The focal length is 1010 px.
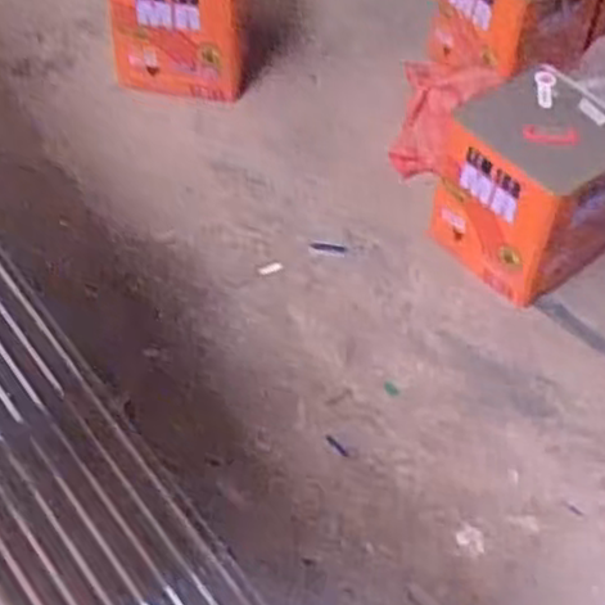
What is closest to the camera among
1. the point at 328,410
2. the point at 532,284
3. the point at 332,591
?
the point at 332,591

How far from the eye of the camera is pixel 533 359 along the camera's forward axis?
153.7 centimetres

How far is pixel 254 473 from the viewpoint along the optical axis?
53.34 inches

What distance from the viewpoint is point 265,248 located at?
162.7cm

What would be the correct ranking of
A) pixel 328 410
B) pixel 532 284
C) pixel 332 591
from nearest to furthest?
pixel 332 591, pixel 328 410, pixel 532 284

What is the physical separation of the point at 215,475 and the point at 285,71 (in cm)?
82.1

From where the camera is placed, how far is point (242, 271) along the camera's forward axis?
159.6 cm

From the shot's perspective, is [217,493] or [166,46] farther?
[166,46]

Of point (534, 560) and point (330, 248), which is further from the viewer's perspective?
point (330, 248)

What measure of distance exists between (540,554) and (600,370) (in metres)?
0.335

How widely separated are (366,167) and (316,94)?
0.555 ft

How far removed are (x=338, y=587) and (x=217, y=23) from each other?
38.72 inches

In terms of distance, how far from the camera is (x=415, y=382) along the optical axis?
4.896 ft

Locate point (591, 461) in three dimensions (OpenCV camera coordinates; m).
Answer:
(0.415, 0.229, 1.422)

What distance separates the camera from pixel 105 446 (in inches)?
52.61

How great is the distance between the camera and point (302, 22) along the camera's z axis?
183.2 cm

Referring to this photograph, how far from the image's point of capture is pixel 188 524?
1.291 metres

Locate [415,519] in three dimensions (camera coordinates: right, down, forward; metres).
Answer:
(0.152, 0.293, 1.348)

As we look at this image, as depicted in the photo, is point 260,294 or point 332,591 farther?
point 260,294

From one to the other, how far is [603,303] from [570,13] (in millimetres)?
623

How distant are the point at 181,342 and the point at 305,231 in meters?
0.322

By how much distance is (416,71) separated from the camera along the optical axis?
192.6 cm

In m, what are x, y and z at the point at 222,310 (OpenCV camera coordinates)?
(-0.120, 0.012, 1.539)
